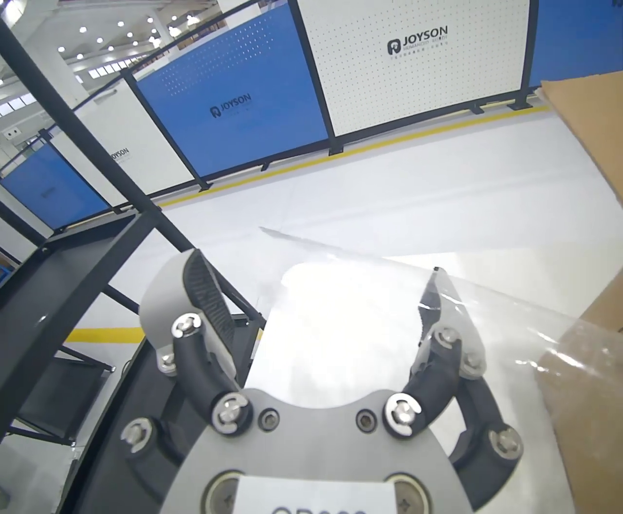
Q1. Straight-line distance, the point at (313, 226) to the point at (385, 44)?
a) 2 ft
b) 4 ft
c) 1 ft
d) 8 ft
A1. b

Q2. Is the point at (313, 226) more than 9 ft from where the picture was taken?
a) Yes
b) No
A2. b

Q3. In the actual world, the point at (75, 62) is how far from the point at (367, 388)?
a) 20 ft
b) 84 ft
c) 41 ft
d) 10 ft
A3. a

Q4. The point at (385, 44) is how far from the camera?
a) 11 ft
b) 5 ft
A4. b

